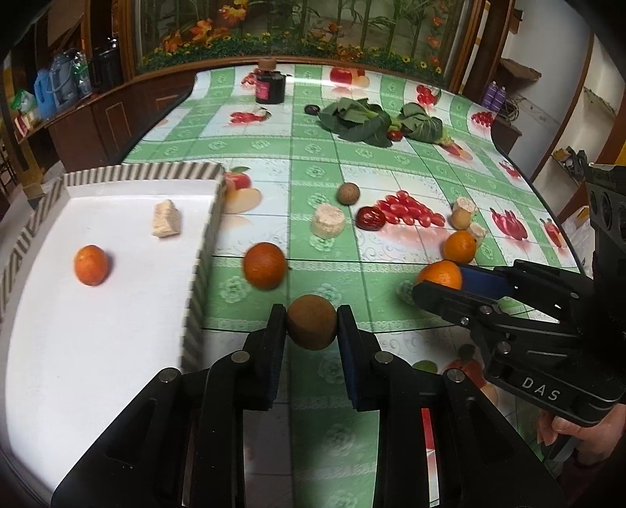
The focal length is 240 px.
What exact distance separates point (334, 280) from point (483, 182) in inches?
13.54

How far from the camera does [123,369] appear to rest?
111 millimetres

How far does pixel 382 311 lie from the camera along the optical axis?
169 millimetres

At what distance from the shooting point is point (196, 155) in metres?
0.259

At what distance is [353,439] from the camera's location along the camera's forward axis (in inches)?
4.44

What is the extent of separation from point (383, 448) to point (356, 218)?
0.610ft

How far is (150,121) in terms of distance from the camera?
309 mm

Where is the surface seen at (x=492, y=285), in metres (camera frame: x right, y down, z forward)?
(0.122, 0.020, 0.127)

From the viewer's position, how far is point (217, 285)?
166mm

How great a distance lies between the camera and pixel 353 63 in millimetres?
906

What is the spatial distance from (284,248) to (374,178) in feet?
0.476

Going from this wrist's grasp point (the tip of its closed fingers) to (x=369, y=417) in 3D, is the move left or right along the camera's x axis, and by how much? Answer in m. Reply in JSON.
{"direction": "right", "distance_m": 0.037}

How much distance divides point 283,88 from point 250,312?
0.405 meters

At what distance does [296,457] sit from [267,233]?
0.169 m

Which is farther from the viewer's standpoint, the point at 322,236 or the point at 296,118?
the point at 296,118

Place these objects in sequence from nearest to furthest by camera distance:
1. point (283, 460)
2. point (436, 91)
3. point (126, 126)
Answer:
1. point (283, 460)
2. point (436, 91)
3. point (126, 126)

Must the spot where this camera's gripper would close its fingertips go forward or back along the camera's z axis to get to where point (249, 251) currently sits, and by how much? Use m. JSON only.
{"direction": "forward", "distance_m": 0.025}

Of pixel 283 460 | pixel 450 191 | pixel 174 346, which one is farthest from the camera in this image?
pixel 450 191

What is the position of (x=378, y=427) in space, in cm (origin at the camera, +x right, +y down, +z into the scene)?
(4.2, 10.7, 11.8)

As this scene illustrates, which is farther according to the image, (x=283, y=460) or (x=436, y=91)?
(x=436, y=91)

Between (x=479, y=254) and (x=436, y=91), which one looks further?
(x=436, y=91)

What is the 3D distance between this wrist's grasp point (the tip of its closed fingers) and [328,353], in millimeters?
34

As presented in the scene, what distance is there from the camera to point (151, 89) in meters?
0.800

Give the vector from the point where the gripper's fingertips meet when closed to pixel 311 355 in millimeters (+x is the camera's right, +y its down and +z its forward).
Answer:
(1, 29, 13)

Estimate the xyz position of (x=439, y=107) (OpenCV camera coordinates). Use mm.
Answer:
(321, -367, 451)

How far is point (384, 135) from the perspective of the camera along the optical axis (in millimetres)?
336

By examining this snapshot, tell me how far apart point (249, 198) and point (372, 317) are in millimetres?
153
